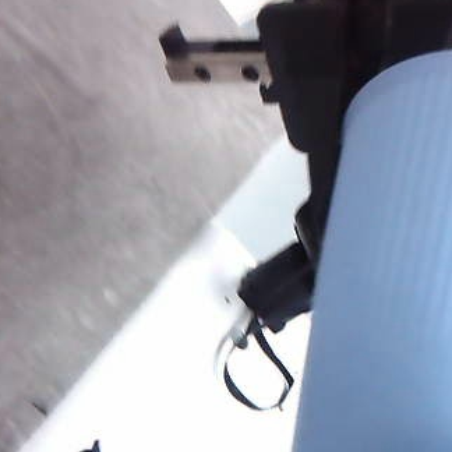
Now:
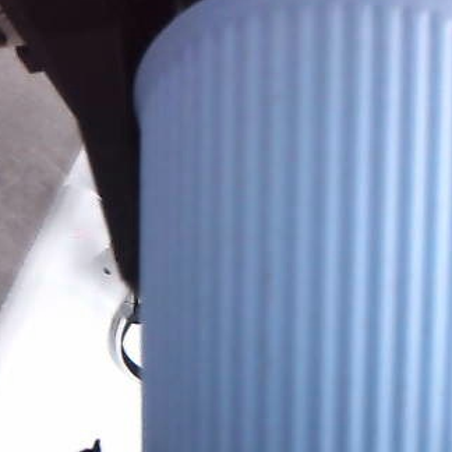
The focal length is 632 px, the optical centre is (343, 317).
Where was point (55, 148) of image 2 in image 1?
[210, 193]
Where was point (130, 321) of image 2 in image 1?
[236, 344]
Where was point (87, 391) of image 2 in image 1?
[187, 393]
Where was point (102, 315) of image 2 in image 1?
[213, 335]
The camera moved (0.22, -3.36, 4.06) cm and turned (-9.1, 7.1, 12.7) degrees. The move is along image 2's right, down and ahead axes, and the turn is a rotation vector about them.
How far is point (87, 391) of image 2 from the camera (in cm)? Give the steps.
Match in image 1: (187, 393)
Lens distortion: small
Corrected for the turn = (187, 393) rotated by (9.1, -7.1, -12.7) degrees = (114, 336)
Disparity in y = 336 - 391 = -55 px
Pixels from centre = 336 - 317 = 19 px
Depth = (focal length · move down - pixels from centre · move ahead) / disparity = (632 · (-3.36) - 19 · 4.06) / (-55) = (-2123.52 - 77.14) / (-55) = -2200.66 / (-55) = 40.0 cm
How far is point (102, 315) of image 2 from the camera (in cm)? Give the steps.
Match in image 1: (213, 335)
Lens distortion: small
Corrected for the turn = (213, 335) rotated by (9.1, -7.1, -12.7) degrees = (125, 272)
Disparity in y = 272 - 315 = -43 px
Pixels from centre = 272 - 317 = -45 px
Depth = (focal length · move down - pixels from centre · move ahead) / disparity = (632 · (-3.36) - (-45) · 4.06) / (-43) = (-2123.52 - (-182.7)) / (-43) = -1940.82 / (-43) = 45.1 cm
